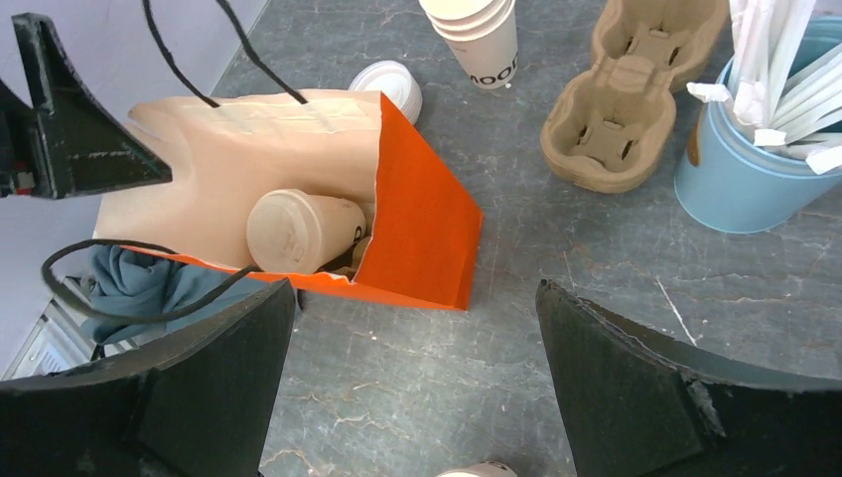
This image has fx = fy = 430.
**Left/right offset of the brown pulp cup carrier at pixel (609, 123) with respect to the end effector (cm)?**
right: 19.3

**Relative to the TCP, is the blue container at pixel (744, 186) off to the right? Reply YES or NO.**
YES

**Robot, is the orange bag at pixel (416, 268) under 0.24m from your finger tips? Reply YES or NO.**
YES

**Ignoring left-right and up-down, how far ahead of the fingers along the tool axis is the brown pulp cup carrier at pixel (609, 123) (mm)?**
282

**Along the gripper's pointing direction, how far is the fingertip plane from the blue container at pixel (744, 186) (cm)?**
14.7

